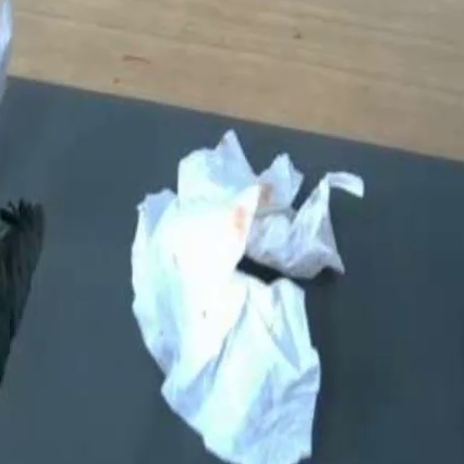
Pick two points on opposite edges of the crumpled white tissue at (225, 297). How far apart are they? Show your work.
Physical size ≈ 6.0 cm
Edge pixels: (132, 279), (306, 314)
Apparent size = sqrt((306 - 132)^2 + (314 - 279)^2) = 177 px
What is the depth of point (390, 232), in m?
0.209
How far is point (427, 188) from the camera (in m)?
0.220
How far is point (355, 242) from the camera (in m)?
0.206
